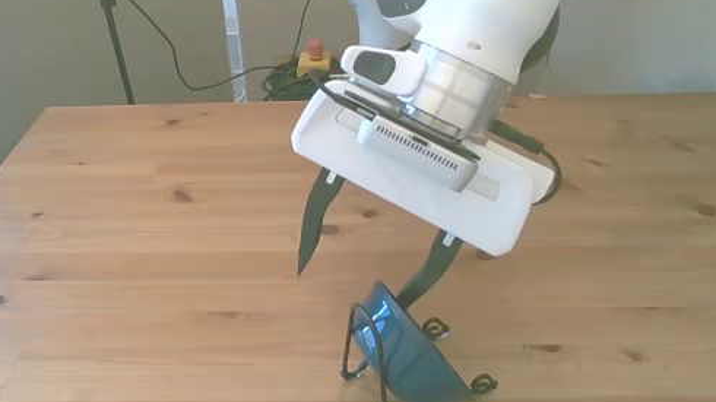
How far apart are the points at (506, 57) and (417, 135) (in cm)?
8.6
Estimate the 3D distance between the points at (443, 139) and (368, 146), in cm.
6.0
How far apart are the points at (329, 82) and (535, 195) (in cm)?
18.3
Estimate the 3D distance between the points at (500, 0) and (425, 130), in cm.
11.0
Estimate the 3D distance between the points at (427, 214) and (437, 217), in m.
0.008
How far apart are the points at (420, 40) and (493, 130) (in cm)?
9.2
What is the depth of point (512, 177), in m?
0.436
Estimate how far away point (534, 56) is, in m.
0.521
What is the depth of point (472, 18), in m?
0.411
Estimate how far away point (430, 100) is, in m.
0.423
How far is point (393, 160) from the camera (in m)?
0.461
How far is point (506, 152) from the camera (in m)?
0.449
